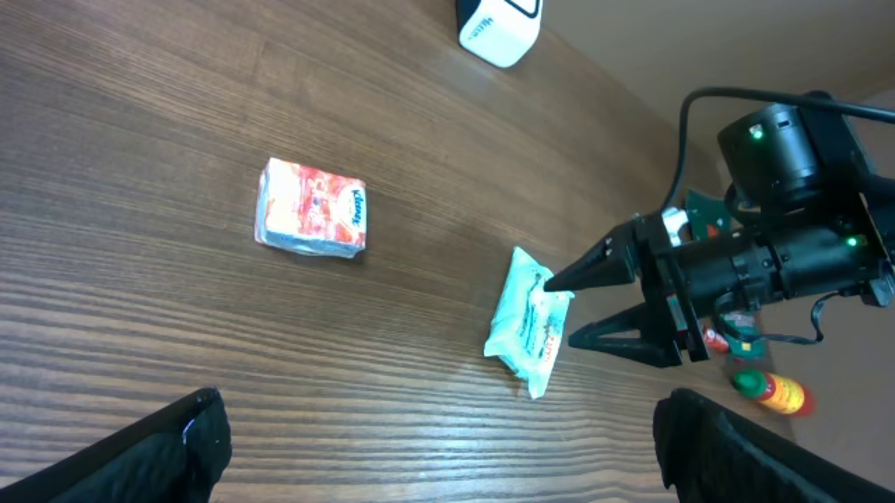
If the teal wipes pack and the red-and-white packet at pixel (312,201) were packed into a tray keeping their left-to-right order from the photo, which end would the red-and-white packet at pixel (312,201) go in, left or right?
left
Cutting a strip off one side of this photo to lose the teal wipes pack but keep the red-and-white packet at pixel (312,201), which side should I cut, left or right?
right
If this photo were flipped upside down, would the red-and-white packet at pixel (312,201) appear below the teal wipes pack?
yes
